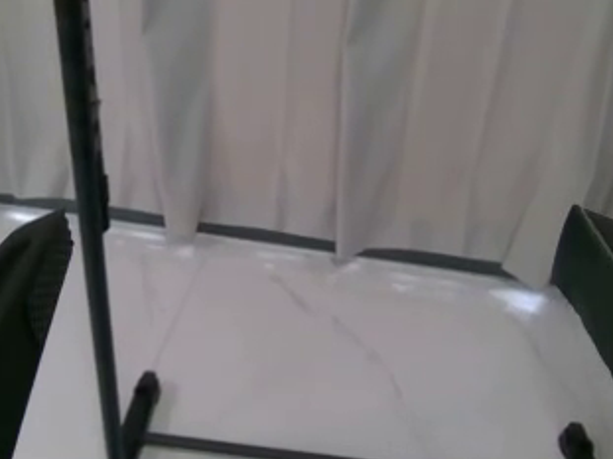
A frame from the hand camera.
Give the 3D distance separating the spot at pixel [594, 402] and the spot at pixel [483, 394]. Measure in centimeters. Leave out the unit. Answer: 20.5
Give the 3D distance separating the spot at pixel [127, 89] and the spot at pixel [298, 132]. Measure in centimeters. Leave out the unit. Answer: 38.0
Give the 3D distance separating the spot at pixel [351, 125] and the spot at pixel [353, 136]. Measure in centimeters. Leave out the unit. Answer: 2.6
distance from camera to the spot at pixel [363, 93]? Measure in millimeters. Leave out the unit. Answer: 1322
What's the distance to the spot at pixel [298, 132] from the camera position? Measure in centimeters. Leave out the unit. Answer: 139.5
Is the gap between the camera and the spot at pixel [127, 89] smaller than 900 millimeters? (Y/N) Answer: N
